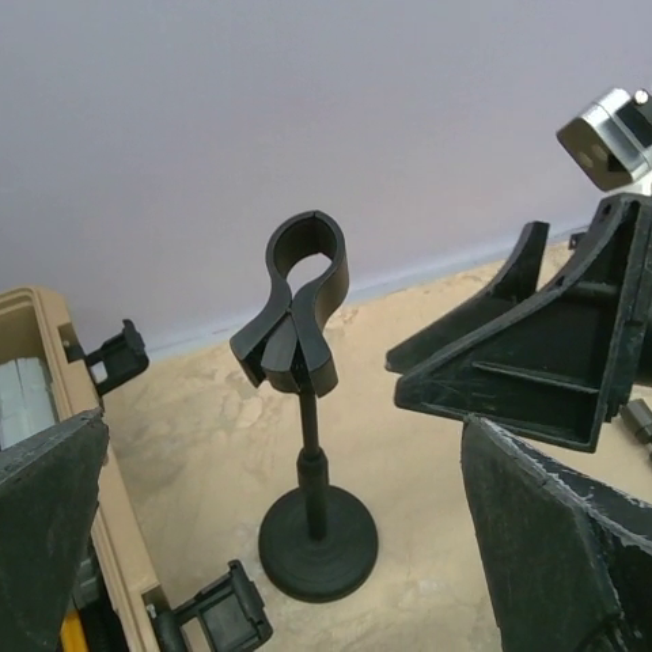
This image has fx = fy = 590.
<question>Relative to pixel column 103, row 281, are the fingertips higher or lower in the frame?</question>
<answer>lower</answer>
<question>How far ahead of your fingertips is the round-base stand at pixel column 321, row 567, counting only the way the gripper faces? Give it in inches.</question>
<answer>4</answer>
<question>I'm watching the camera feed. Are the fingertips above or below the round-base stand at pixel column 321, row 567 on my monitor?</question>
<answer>above</answer>
